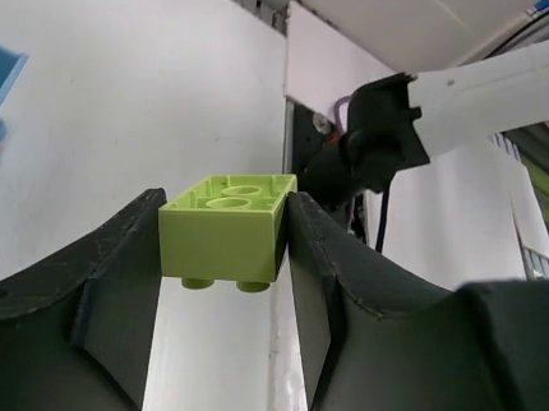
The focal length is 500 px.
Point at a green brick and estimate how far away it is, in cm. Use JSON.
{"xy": [221, 225], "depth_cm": 12.6}
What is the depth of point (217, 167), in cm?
47.8
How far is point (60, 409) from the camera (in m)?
0.070
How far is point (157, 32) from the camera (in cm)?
51.7
